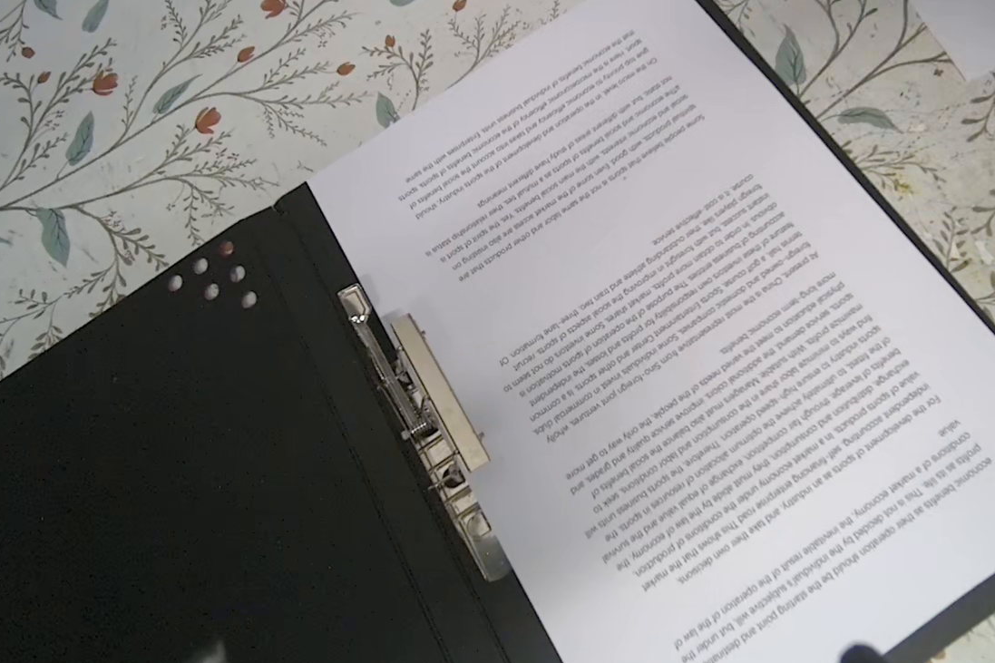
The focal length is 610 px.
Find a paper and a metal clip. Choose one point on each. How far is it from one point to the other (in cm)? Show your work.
Paper: pixel (781, 453), depth ≈ 24.8 cm
Metal clip: pixel (413, 381), depth ≈ 27.4 cm
Difference in the image plane ≈ 15.6 cm
Depth difference = 27.4 - 24.8 = 2.6 cm
Distance = √(difference in the image plane² + depth difference²) = √(15.6² + 2.6²) = 15.8 cm
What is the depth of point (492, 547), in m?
0.252
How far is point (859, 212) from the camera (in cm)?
26.9
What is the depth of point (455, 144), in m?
0.305
